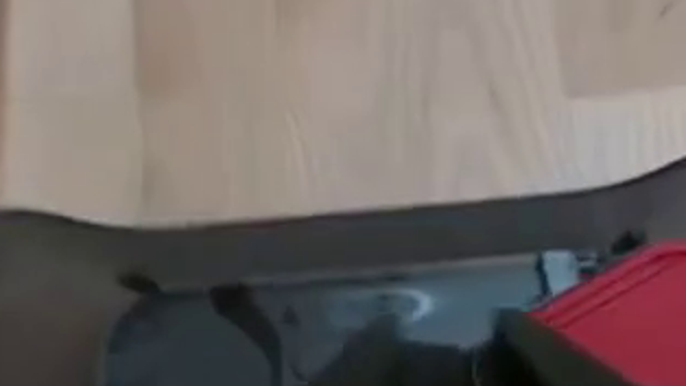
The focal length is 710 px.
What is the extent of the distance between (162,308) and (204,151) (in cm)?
5.3

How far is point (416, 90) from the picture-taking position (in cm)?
23.3

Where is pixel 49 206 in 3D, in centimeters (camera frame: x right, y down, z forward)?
(-9.5, 0.4, 23.6)

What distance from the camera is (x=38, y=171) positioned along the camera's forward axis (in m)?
0.239

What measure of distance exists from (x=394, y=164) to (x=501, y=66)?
0.159ft

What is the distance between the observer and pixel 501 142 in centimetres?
22.5

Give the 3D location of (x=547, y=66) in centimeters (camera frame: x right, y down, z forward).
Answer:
(6.7, -4.1, 23.0)

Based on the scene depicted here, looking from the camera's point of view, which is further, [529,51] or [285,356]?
[529,51]

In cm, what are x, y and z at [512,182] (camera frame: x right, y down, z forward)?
(5.4, -0.3, 22.1)

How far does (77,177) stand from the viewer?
0.237 m

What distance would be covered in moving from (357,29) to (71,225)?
11.4cm

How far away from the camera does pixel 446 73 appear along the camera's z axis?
23.3 cm

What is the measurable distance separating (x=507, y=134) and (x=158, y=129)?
11.4 cm

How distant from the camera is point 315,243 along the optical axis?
0.221m

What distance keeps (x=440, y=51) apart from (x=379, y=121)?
0.103 ft

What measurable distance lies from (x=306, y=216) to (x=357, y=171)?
22 mm

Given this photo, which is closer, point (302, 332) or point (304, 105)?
point (302, 332)

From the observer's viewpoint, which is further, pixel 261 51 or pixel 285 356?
pixel 261 51

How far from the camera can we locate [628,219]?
21.1 cm

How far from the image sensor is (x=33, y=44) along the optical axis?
0.826 feet

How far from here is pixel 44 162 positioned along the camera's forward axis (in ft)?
0.787
